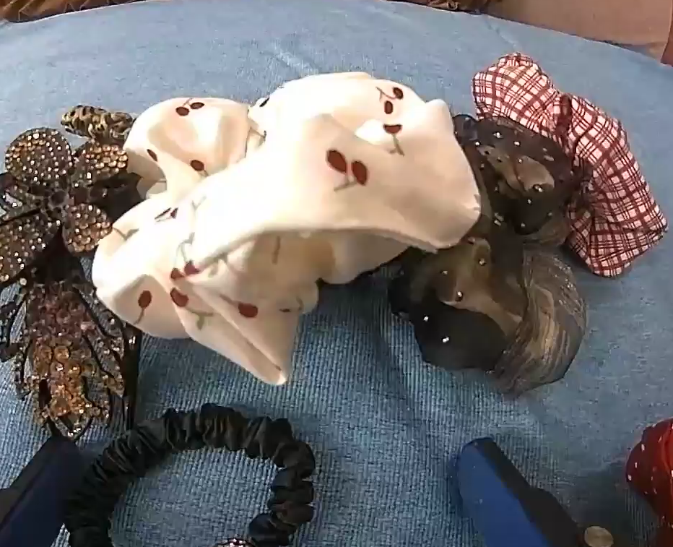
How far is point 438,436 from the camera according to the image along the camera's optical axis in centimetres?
11.1

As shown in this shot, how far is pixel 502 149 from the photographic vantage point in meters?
0.128

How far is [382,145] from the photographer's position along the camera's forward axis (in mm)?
73

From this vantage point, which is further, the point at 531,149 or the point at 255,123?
the point at 531,149

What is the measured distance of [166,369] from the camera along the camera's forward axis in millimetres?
113

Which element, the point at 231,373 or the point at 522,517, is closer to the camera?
the point at 522,517

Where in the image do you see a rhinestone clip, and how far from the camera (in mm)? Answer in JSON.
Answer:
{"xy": [53, 277], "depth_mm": 89}

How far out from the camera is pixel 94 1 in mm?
327

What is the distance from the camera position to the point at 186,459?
99 mm

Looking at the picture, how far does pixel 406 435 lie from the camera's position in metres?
0.110

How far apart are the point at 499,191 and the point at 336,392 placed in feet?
0.240

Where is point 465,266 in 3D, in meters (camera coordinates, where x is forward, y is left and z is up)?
(0.101, -0.030, 0.002)

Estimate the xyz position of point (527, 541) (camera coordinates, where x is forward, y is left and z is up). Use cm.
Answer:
(6.9, -3.9, -5.0)

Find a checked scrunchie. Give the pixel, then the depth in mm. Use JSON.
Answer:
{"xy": [594, 169], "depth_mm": 126}

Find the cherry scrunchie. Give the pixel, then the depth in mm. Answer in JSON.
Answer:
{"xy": [276, 205], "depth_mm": 58}

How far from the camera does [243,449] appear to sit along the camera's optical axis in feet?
0.333

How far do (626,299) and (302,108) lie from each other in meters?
0.144

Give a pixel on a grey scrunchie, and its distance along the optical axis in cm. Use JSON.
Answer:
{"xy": [500, 270], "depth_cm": 10.6}

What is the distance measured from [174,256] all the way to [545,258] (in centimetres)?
10.5

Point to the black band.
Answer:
[190,509]

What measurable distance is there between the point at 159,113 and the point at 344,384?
0.088 m

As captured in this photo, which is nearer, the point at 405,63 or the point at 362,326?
the point at 362,326
